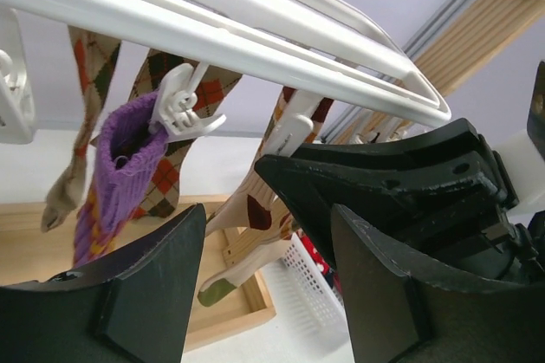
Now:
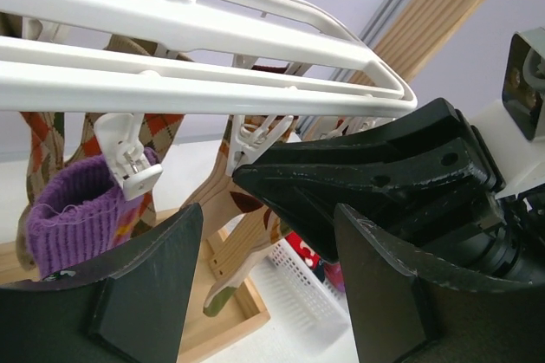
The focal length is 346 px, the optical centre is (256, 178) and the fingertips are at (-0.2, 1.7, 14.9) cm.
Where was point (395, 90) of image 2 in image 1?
[432, 100]
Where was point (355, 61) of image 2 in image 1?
[396, 69]
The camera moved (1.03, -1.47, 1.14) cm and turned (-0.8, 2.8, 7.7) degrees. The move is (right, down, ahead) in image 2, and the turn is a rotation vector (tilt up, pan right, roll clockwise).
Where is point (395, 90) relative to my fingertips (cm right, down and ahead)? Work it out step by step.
Same point in image 1: (432, 100)
Lens distortion: too large to triangulate
Estimated depth ≈ 19.5 cm
Right of the camera ≈ 8.1 cm
Down from the camera ≈ -5.1 cm
Offset = (right, down, depth) - fingertips = (8.1, -5.1, 19.5) - (-0.2, 1.7, 14.9) = (8.3, -6.8, 4.6) cm
Between the fingers? no
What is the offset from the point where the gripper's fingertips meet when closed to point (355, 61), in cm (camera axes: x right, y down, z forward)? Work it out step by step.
Same point in image 1: (396, 69)
Lens distortion: too large to triangulate
Estimated depth ≈ 19.7 cm
Right of the camera ≈ 5.8 cm
Down from the camera ≈ -6.8 cm
Offset = (right, down, depth) - fingertips = (5.8, -6.8, 19.7) - (-0.2, 1.7, 14.9) = (6.0, -8.5, 4.8) cm
Between the fingers? no
